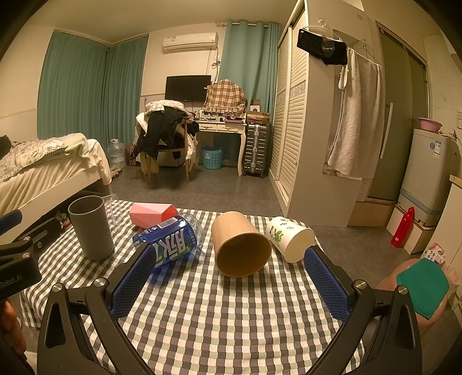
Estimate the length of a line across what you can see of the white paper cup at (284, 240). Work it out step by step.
Physical size ≈ 5.6 cm
Edges: (278, 250), (297, 224)
Apparent size = √((297 − 278)² + (250 − 224)²) = 32 px
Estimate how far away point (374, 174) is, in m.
1.166
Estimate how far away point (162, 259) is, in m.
0.234
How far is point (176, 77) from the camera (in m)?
2.289
